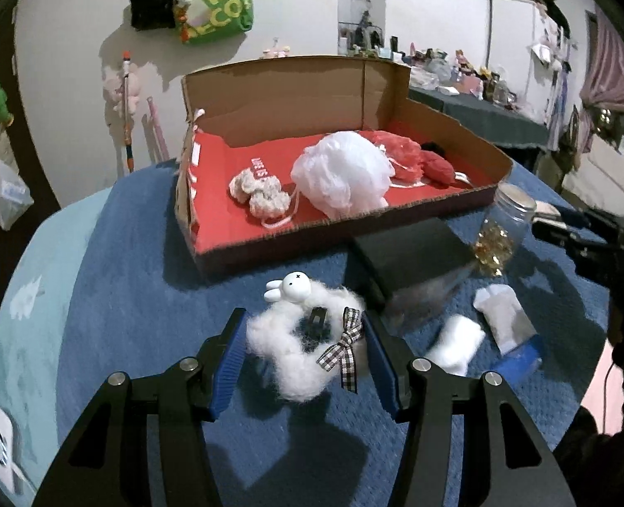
Can you tell me whether point (110,281) or point (192,111) is closer to the camera? Answer in a sentence. Answer: Point (110,281) is nearer the lens.
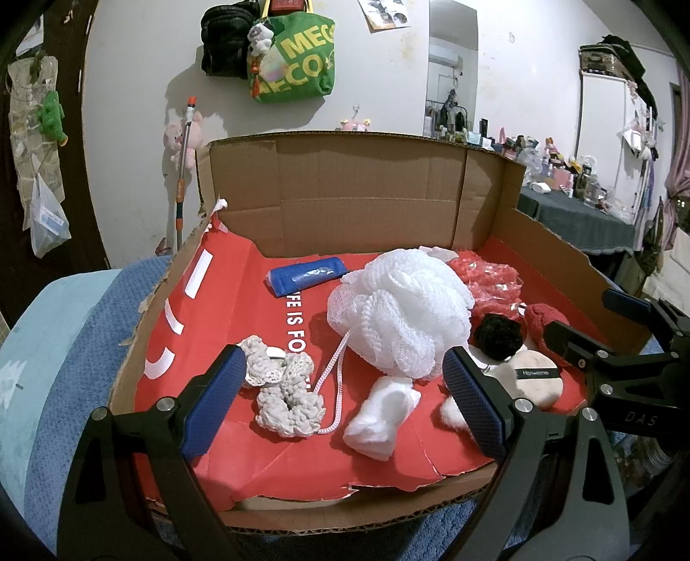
Can you tell me whether point (241,462) or point (260,306) is closer to the camera? Answer in a sentence. Answer: Point (241,462) is nearer the lens.
